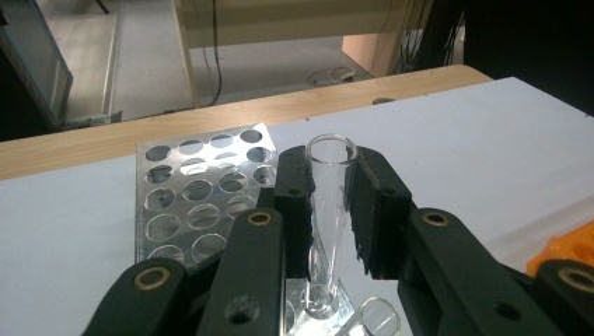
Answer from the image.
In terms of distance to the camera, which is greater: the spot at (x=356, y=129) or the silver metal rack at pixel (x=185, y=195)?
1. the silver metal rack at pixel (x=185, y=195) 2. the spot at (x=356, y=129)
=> 2
